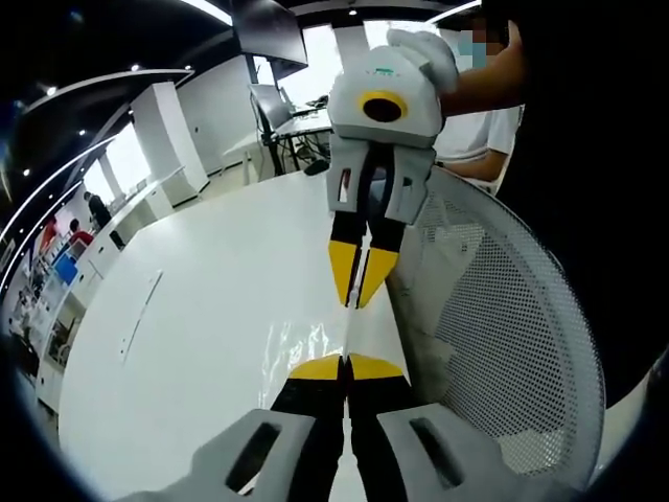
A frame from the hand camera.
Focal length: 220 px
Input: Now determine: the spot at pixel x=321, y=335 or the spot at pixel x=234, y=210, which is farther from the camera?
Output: The spot at pixel x=234, y=210.
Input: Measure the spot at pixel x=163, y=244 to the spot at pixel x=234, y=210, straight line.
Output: Roughly 0.321 m.
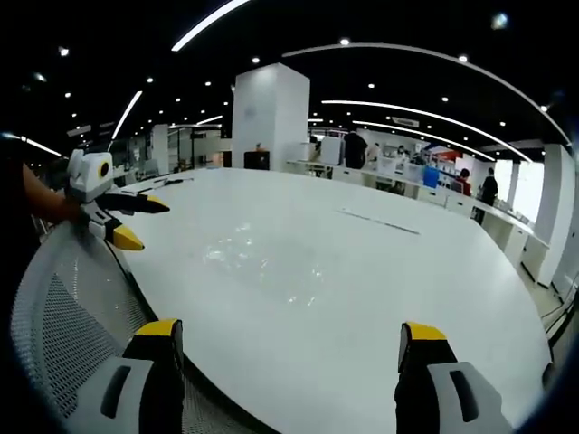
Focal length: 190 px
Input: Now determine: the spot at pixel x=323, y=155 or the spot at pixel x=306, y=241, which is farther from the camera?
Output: The spot at pixel x=323, y=155.
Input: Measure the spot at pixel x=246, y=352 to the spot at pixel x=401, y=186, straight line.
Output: Roughly 4.812 m.
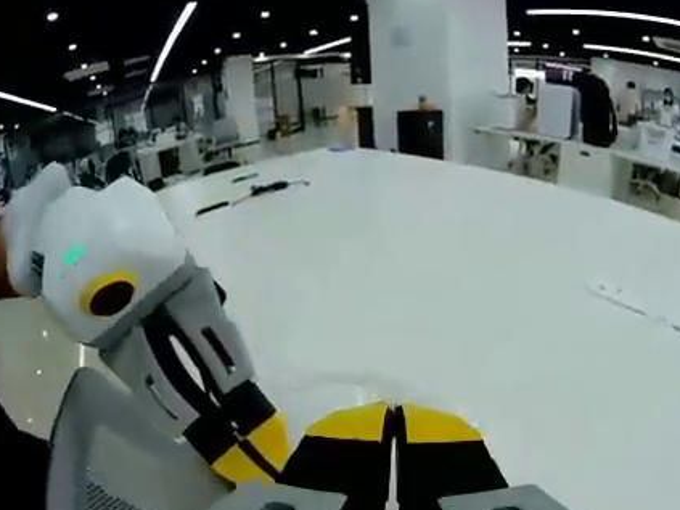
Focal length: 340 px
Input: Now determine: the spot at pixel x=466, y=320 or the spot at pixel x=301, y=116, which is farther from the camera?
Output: The spot at pixel x=301, y=116.
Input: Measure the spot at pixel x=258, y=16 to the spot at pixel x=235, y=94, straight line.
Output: Roughly 1.822 m.
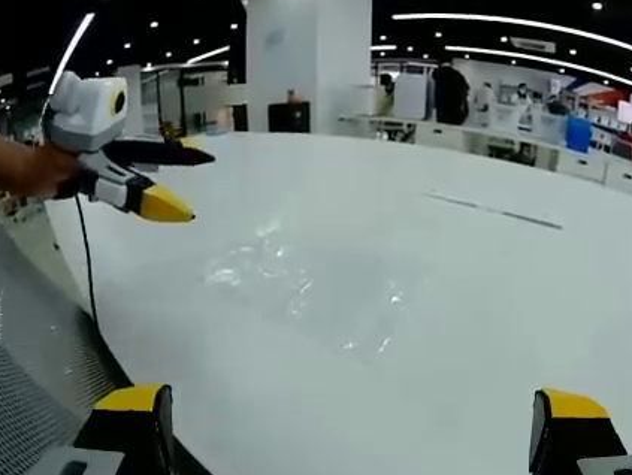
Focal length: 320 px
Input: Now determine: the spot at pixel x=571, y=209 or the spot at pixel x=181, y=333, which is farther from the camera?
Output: The spot at pixel x=571, y=209.
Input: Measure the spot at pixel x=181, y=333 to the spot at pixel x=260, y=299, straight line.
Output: Roughly 0.089 m.
